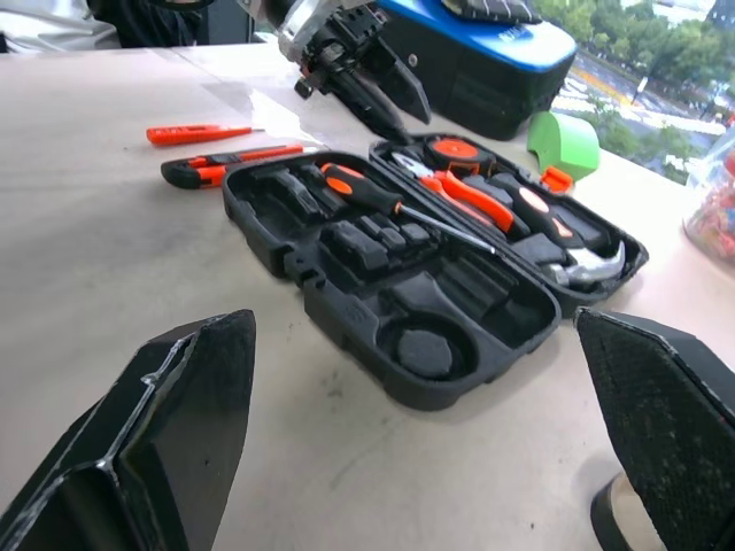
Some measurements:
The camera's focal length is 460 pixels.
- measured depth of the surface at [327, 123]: 48.5 centimeters
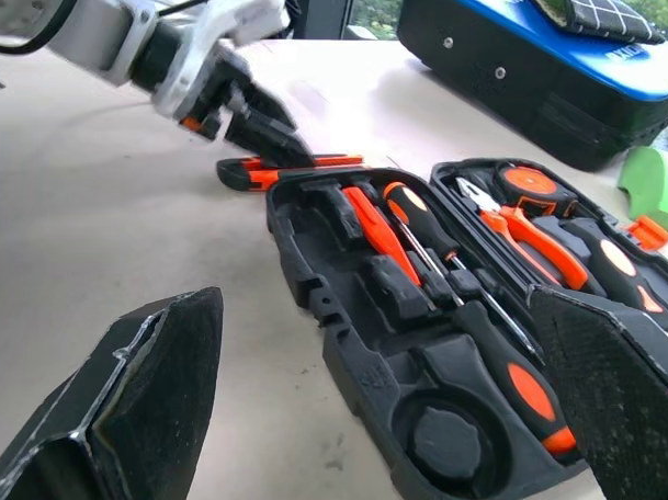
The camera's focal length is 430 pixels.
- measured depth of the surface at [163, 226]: 29.0 centimeters
